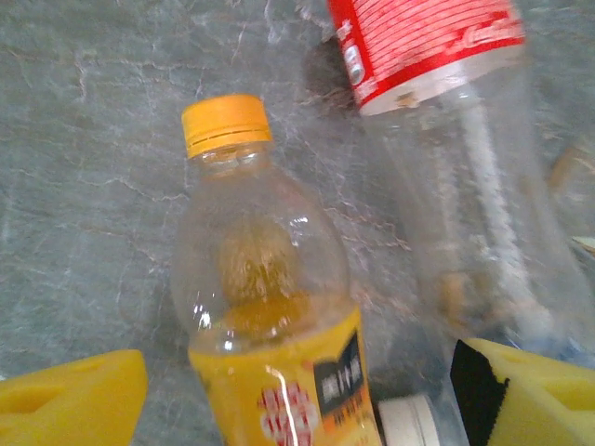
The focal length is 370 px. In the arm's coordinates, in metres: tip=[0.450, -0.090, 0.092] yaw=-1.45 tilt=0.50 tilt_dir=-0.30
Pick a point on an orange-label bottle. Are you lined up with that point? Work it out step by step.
Orange-label bottle: pixel (270, 353)
Spot straight below the gripper: (288, 343)
Offset right in the picture ≈ -0.005 m
Offset up in the picture ≈ -0.002 m
Picture right, in the arm's axes = (cos(yaw), sin(yaw)) = (cos(-1.45), sin(-1.45)) = (0.121, -0.993)
Picture up, in the arm's axes = (-sin(yaw), cos(yaw)) = (0.993, 0.121)
Move = offset right × picture right + offset up × picture up = -0.005 × (0.121, -0.993) + (-0.002) × (0.993, 0.121) = (-0.003, 0.005) m
Target = tip + move = (0.450, -0.090) + (-0.003, 0.005) = (0.447, -0.085) m
Distance to move = √((-0.003)² + 0.005²) = 0.006 m
Lined up (within 0.02 m)? 0.006 < 0.02, so yes
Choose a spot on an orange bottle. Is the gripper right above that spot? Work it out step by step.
Orange bottle: pixel (270, 372)
Spot straight below the gripper: (288, 343)
Offset right in the picture ≈ -0.006 m
Offset up in the picture ≈ -0.008 m
Picture right, in the arm's axes = (cos(yaw), sin(yaw)) = (cos(-1.45), sin(-1.45)) = (0.121, -0.993)
Picture up, in the arm's axes = (-sin(yaw), cos(yaw)) = (0.993, 0.121)
Move = offset right × picture right + offset up × picture up = -0.006 × (0.121, -0.993) + (-0.008) × (0.993, 0.121) = (-0.009, 0.005) m
Target = tip + move = (0.450, -0.090) + (-0.009, 0.005) = (0.441, -0.085) m
Distance to move = √((-0.009)² + 0.005²) = 0.010 m
Lined up (within 0.02 m)? 0.010 < 0.02, so yes
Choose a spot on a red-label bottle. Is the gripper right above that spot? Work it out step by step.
Red-label bottle: pixel (456, 167)
Spot straight below the gripper: (288, 343)
Offset right in the picture ≈ 0.068 m
Offset up in the picture ≈ 0.055 m
Picture right, in the arm's axes = (cos(yaw), sin(yaw)) = (cos(-1.45), sin(-1.45)) = (0.121, -0.993)
Picture up, in the arm's axes = (-sin(yaw), cos(yaw)) = (0.993, 0.121)
Move = offset right × picture right + offset up × picture up = 0.068 × (0.121, -0.993) + 0.055 × (0.993, 0.121) = (0.063, -0.061) m
Target = tip + move = (0.450, -0.090) + (0.063, -0.061) = (0.513, -0.151) m
Distance to move = √(0.063² + (-0.061)²) = 0.088 m
Lined up (within 0.02 m)? 0.088 ≥ 0.02, so no
